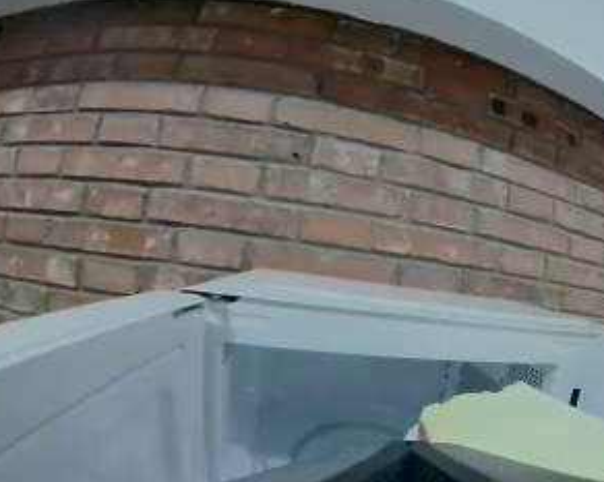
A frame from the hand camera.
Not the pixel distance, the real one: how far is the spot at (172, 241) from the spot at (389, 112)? As the crow flies, the spot at (172, 241) to the spot at (389, 112) is 41.0 cm.
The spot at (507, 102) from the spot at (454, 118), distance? The straight-line distance between the spot at (507, 102) and the spot at (454, 118) is 13.2 cm.
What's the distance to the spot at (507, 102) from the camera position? The camera sees the spot at (507, 102) at a depth of 50.5 cm.
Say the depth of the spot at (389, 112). The camera sees the spot at (389, 112) at a depth of 51.2 cm.
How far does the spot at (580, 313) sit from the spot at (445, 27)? The Euclidean distance from the spot at (445, 27) to the spot at (580, 313) measures 63.1 cm.
